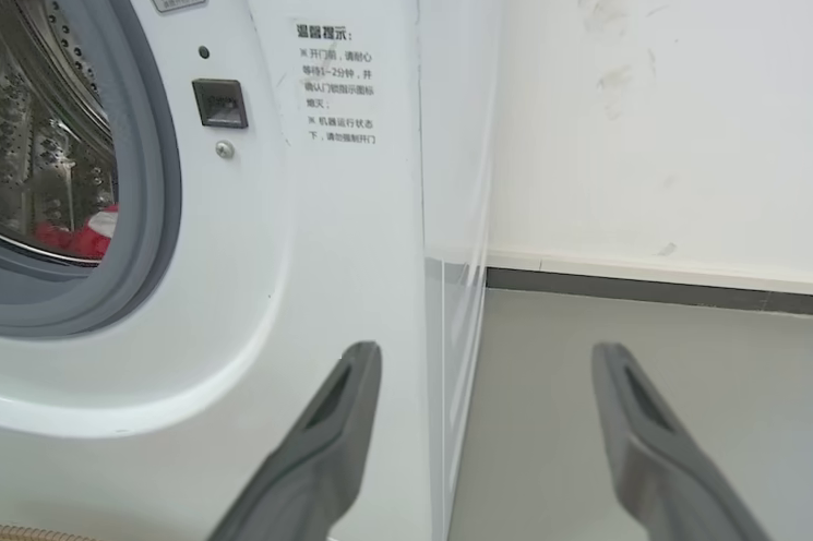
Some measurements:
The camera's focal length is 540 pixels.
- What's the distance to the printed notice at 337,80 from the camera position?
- around 22.5 centimetres
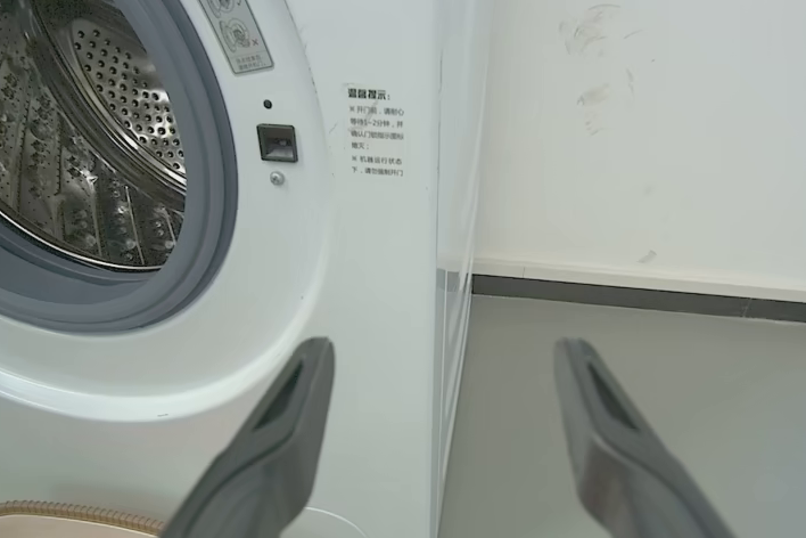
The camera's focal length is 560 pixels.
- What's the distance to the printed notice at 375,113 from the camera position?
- around 30.1 centimetres
